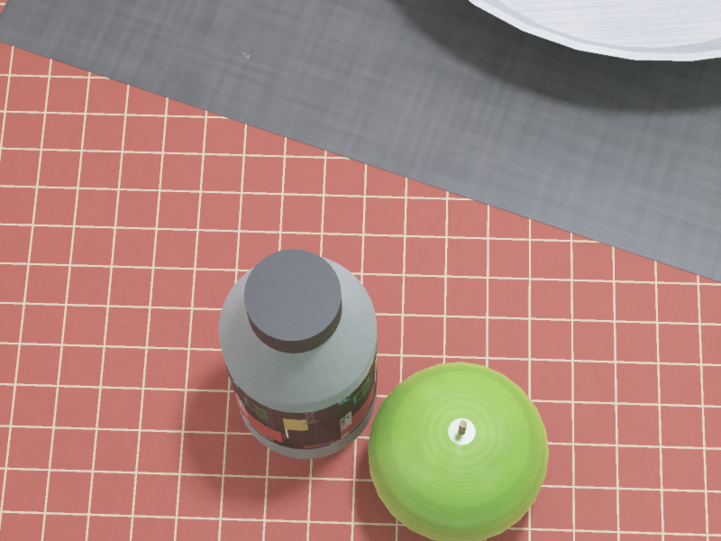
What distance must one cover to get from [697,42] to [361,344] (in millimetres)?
213

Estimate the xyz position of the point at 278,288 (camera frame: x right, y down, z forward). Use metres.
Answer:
(-0.025, 0.005, 0.507)

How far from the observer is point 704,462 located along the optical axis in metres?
0.598

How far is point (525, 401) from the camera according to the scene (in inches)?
22.06

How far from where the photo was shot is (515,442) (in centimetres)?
54.7

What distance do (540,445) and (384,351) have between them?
8.3cm

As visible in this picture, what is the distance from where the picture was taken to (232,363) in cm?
53.2

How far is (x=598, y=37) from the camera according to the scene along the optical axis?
0.652m

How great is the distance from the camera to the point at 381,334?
0.616 meters

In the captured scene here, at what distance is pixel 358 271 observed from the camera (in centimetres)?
62.5

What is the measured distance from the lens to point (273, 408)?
539 mm

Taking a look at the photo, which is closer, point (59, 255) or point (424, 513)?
point (424, 513)

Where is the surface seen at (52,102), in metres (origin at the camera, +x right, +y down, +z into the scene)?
(-0.121, -0.066, 0.650)

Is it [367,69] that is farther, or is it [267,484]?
[367,69]

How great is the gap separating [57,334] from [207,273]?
6.1 cm

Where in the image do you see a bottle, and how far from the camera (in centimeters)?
[301, 353], 51.5 centimeters

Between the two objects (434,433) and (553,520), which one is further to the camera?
(553,520)

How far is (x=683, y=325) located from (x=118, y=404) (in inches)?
8.36
